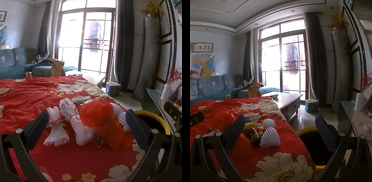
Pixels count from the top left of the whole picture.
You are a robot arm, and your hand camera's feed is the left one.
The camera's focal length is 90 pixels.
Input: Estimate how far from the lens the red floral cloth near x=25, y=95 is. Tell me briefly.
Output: Looks like 0.381 meters.
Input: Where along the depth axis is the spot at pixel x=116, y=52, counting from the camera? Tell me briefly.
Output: Approximately 1.847 meters.
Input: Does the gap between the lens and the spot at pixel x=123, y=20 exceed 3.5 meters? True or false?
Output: false
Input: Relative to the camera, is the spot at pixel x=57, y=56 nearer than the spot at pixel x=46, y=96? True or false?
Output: false
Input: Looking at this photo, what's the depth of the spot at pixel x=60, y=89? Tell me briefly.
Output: 0.522 meters.
